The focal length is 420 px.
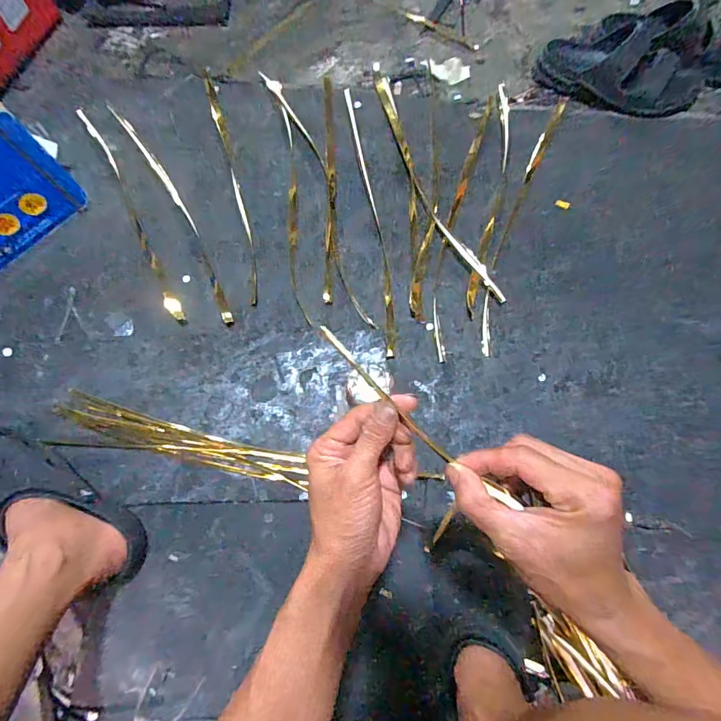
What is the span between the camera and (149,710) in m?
0.498

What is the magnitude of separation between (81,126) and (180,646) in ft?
2.746

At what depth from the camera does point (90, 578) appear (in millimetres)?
463

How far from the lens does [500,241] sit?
0.668 m

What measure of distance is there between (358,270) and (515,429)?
33.7cm

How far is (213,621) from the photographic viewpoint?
0.529 metres

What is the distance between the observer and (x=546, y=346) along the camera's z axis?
0.619m

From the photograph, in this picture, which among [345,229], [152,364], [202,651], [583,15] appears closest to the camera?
[202,651]

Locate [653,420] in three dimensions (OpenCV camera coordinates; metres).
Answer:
(0.406, 0.083, 0.586)

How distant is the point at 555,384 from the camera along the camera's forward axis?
2.004 feet

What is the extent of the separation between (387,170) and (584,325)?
0.398 m

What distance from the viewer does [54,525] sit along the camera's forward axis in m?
0.463

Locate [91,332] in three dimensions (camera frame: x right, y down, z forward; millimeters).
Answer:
(-393, -41, 616)

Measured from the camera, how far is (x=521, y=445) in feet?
0.920

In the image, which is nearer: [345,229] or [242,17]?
[345,229]

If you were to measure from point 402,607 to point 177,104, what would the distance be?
2.895 ft

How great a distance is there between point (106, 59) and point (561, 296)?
92.1 cm

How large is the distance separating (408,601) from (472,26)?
3.303 feet

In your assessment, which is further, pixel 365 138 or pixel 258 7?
pixel 258 7

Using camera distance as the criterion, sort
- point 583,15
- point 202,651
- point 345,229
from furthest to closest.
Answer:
point 583,15 → point 345,229 → point 202,651

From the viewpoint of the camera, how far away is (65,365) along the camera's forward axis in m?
0.589

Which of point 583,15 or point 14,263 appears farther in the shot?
point 583,15

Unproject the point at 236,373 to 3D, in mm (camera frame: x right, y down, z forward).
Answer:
(-182, 19, 618)
